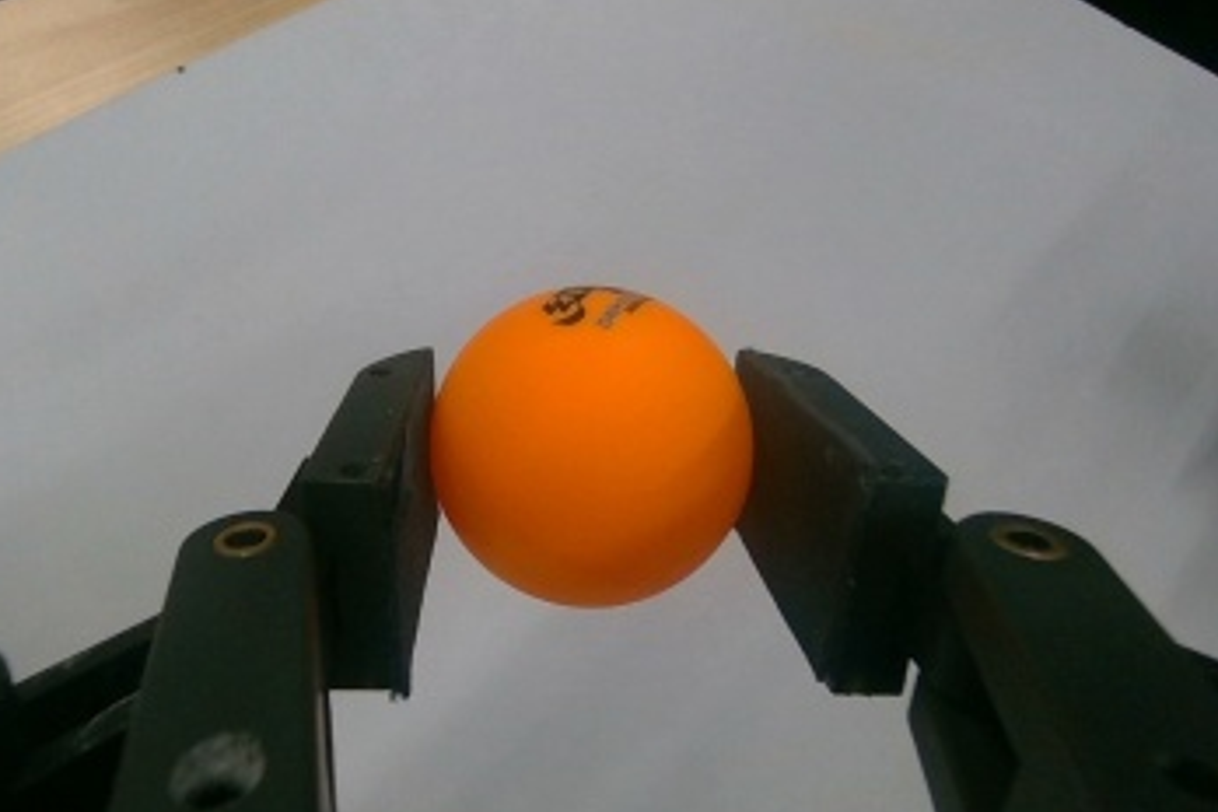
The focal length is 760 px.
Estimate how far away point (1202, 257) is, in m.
0.319
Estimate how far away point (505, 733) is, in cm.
19.9
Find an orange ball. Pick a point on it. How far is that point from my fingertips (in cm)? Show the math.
Where the fingertips would meet: pixel (575, 416), depth: about 11.2 cm
Orange ball: pixel (593, 435), depth: about 8.5 cm
Ahead = object depth - fingertip depth = 8.5 - 11.2 = -2.7 cm
Right of the fingertips: about 0.0 cm
Down from the fingertips: about 0.2 cm
Distance = sqrt(ahead^2 + right^2 + down^2) = sqrt((-2.7)^2 + 0.0^2 + 0.2^2) = 2.7 cm
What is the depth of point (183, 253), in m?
0.256
